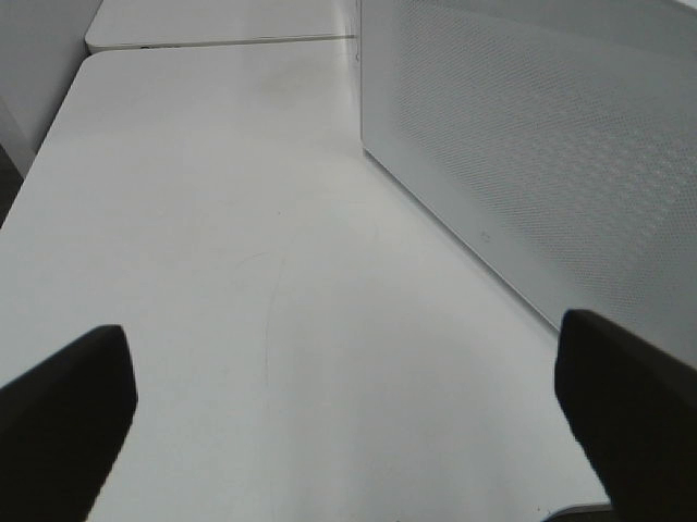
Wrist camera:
camera proximity the spot at (460, 387) vs the spot at (53, 75) = The spot at (460, 387).
range to the spot at (481, 113) = 0.37 metres.
the spot at (400, 489) camera distance = 0.34 metres.
the spot at (113, 314) distance from lens = 0.43 metres.
distance from camera to the spot at (284, 486) = 0.34 metres.
the spot at (326, 54) z distance from camera = 0.68 metres.
real distance the spot at (326, 54) to the spot at (481, 113) = 0.36 metres.
